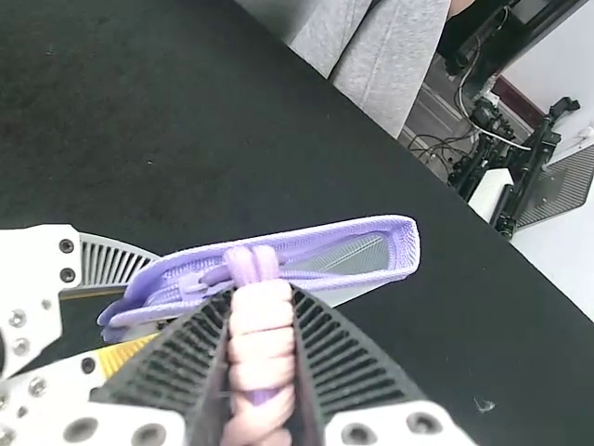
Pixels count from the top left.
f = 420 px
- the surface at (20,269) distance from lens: 14 cm
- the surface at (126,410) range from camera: 8 cm
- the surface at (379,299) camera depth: 41 cm
